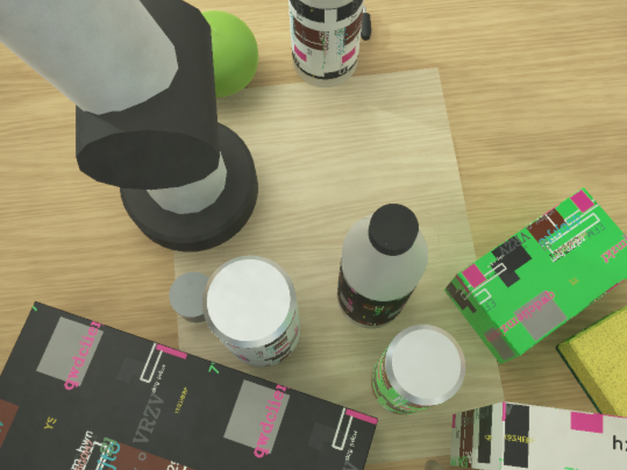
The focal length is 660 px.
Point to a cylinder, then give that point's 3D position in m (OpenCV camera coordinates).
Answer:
(189, 296), at (-0.105, 0.052, 0.558)

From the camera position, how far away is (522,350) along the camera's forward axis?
51.0cm

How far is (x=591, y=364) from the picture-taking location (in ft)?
1.741

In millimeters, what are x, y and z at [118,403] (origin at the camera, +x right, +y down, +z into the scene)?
(-150, 129, 505)

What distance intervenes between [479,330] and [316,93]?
0.273 metres

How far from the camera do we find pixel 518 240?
1.764 ft

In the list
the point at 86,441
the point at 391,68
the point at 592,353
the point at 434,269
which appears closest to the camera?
the point at 86,441

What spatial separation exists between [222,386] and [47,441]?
137 millimetres

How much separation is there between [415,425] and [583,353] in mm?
148

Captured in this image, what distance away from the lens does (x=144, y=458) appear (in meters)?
0.493

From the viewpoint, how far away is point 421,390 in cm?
42.8

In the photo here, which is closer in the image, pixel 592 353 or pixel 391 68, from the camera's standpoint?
pixel 592 353

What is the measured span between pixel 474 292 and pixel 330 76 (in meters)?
0.249

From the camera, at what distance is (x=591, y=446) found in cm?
39.0

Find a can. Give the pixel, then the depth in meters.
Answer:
(253, 310), 0.457 meters

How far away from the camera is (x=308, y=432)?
1.633ft

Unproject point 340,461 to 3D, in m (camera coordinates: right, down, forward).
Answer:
(0.020, 0.168, 0.491)

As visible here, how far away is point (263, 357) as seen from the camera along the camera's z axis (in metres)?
0.506

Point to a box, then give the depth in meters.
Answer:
(556,444), 0.391 meters

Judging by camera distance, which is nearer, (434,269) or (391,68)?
(434,269)
